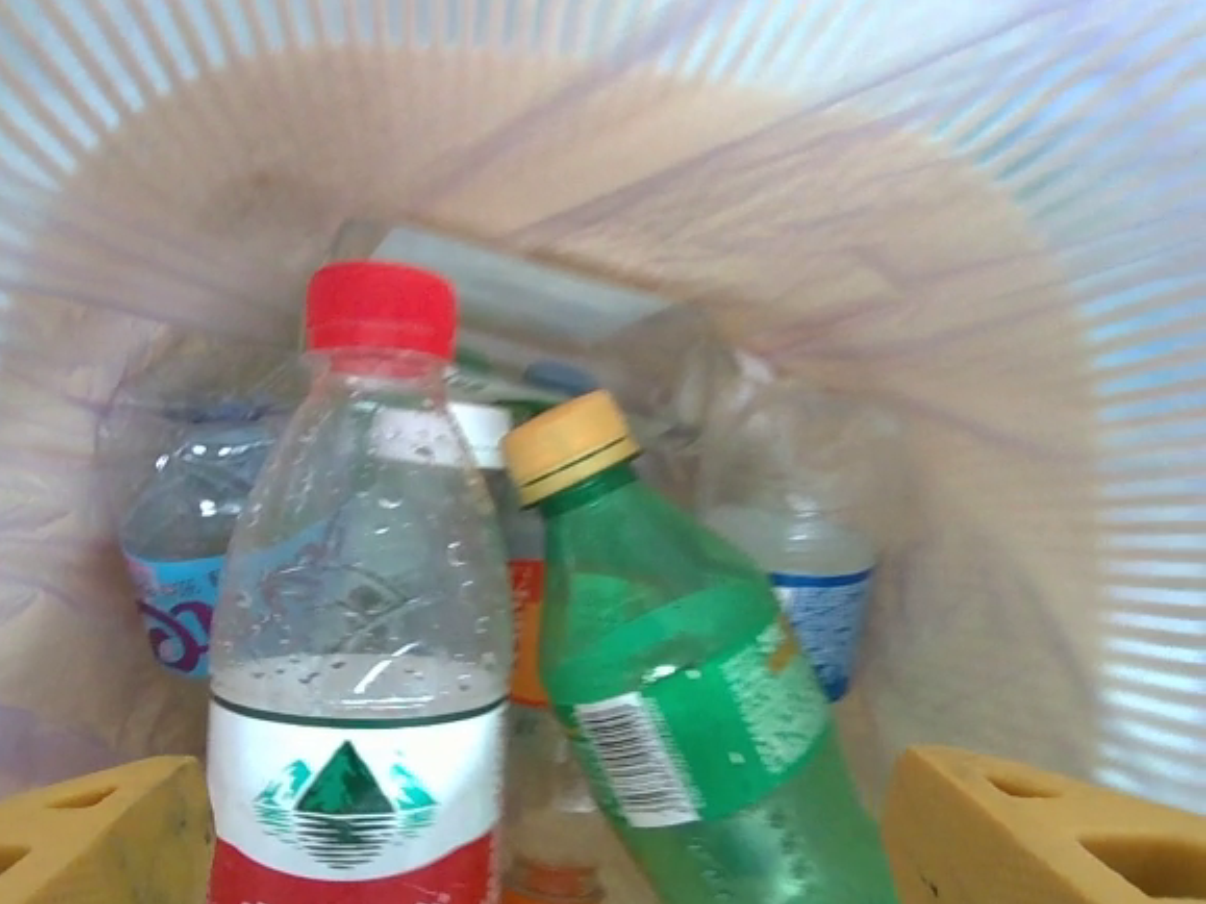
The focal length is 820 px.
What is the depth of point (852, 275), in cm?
21.4
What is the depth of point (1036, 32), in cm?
14.3
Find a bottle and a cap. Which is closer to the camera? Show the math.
Bottle: at (361, 659), depth ≈ 14.7 cm
Cap: at (578, 436), depth ≈ 18.4 cm
Compare the depths: 14.7 < 18.4
Answer: bottle
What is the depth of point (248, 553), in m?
0.16
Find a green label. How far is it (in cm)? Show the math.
Pixel: (686, 748)
Endpoints: (580, 752), (825, 702)
Apparent size = sqrt((825 - 580)^2 + (752 - 702)^2) = 250 px
Actual size ≈ 5.6 cm
Distance = focal length * actual size / apparent size = 820 * 5.6 / 250 = 18.4 cm
